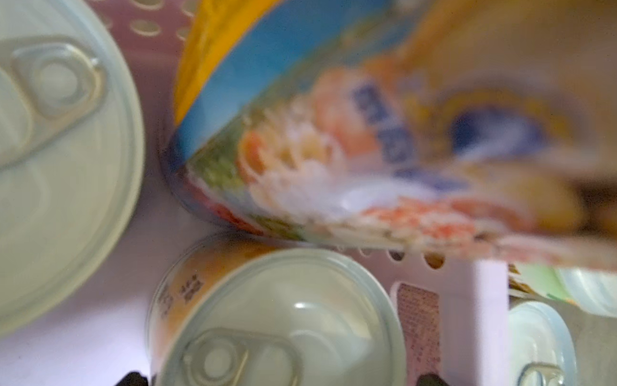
Input: Which is nearer to us in this shot, the small can located at [277, 369] or the spot at [43, 231]?
Output: spot at [43, 231]
Input: Estimate how far from the lens the spot at [13, 45] is. Give it in cm. Leave out the unit.
Output: 5.7
Input: How much distance lies between the spot at [26, 105] and the small can located at [277, 369], point to point? Give it in cm. Leave out the unit.
Output: 8.1
